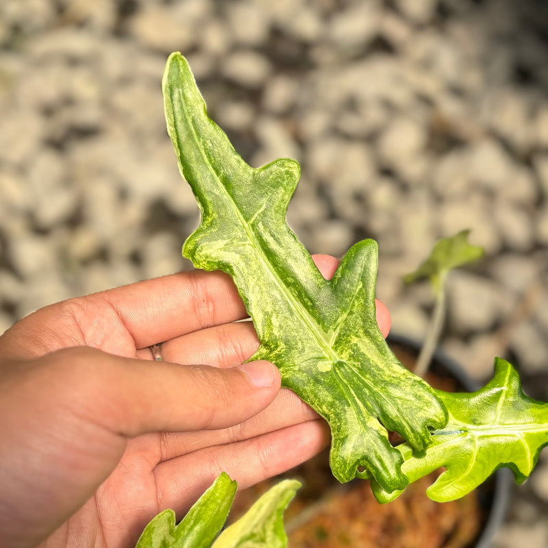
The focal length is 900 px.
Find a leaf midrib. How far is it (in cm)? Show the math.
Position in the image: (256, 244)
Edges: (170, 86), (332, 359)
Span in the image = √((332 − 170)² + (359 − 86)²) = 317 px
True span ≈ 10.0 cm
Distance = focal length × true span / span in the image = 900 × 10.0 / 317 = 28.4 cm
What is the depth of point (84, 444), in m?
0.251
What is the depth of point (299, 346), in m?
0.284
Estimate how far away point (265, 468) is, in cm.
30.9
